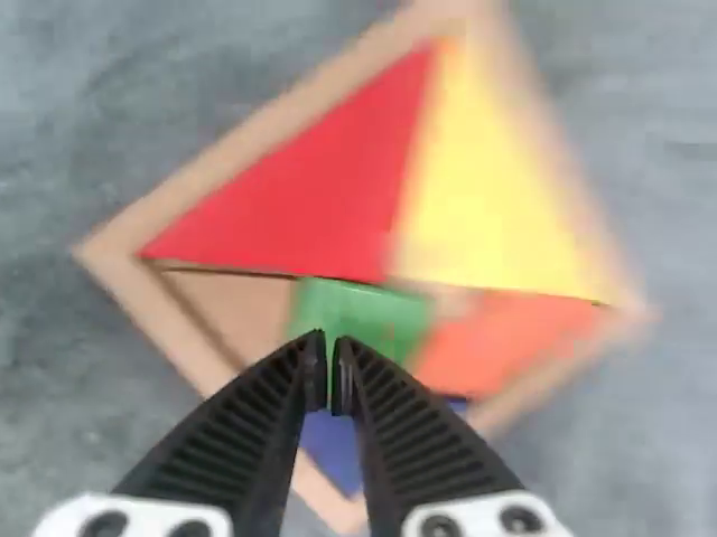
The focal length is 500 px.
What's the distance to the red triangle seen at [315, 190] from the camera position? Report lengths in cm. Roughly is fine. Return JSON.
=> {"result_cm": 14}
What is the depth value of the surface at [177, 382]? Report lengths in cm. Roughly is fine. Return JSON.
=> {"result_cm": 15}
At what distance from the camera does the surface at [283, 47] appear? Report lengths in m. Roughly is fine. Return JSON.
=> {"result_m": 0.13}
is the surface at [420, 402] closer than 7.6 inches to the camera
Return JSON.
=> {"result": true}
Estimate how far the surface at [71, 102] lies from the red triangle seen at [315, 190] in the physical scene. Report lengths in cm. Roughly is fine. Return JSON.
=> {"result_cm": 6}
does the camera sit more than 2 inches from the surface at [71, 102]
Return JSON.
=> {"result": true}
